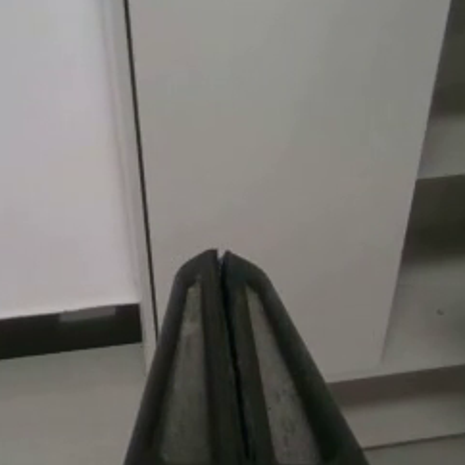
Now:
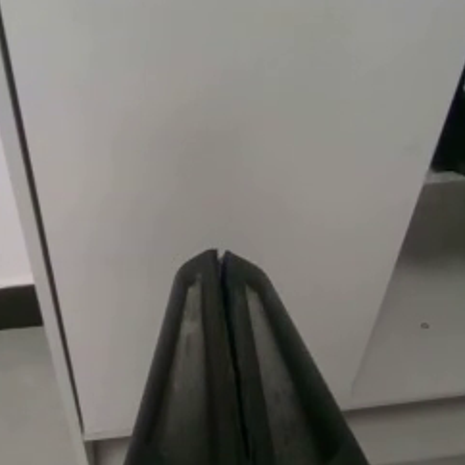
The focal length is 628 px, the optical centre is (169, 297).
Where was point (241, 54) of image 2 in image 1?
[293, 73]
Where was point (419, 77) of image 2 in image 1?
[410, 87]
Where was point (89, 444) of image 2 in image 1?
hidden
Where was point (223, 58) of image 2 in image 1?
[282, 76]
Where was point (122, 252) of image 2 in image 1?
[210, 222]
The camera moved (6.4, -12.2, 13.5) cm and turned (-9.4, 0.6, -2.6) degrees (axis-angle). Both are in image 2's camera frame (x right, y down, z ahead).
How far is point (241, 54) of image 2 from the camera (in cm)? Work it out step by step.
Same point in image 1: (293, 73)
Lens distortion: small
Without the rotation = (293, 73) rotated by (9.4, -0.6, 2.6) degrees = (309, -44)
Shift in y = -44 - 54 = -98 px
Pixels from centre = -44 - 297 = -341 px
Depth = (focal length * move down - pixels from centre * move ahead) / shift = (628 * (-12.2) - (-341) * 13.5) / (-98) = (-7661.6 - (-4603.5)) / (-98) = -3058.1 / (-98) = 31.2 cm
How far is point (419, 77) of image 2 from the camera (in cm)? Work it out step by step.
Same point in image 1: (410, 87)
Lens distortion: small
Without the rotation = (410, 87) rotated by (9.4, -0.6, 2.6) degrees = (432, -22)
Shift in y = -22 - 77 = -99 px
Pixels from centre = -22 - 297 = -319 px
Depth = (focal length * move down - pixels from centre * move ahead) / shift = (628 * (-12.2) - (-319) * 13.5) / (-99) = (-7661.6 - (-4306.5)) / (-99) = -3355.1 / (-99) = 33.9 cm
